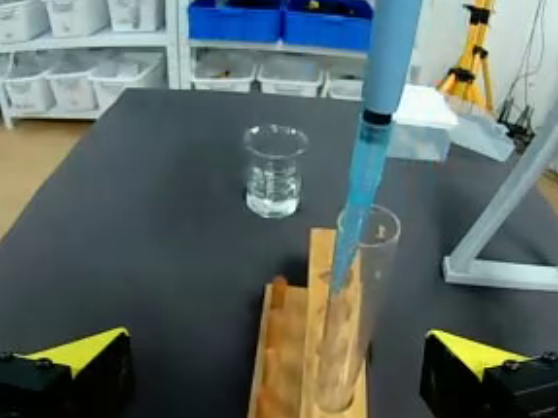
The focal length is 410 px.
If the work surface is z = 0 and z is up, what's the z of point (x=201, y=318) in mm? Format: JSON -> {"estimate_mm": 0}
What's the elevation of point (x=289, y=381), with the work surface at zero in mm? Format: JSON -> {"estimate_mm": 16}
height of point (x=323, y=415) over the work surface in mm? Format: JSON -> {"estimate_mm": 86}
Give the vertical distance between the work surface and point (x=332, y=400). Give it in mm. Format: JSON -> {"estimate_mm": 94}
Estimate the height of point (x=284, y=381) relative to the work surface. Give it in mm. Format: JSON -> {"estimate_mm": 16}
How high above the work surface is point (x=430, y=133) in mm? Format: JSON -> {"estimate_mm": 41}
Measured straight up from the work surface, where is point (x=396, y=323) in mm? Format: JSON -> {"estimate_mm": 0}
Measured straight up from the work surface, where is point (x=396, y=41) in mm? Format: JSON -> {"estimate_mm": 266}
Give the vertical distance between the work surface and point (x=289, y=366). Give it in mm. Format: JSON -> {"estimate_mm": 17}
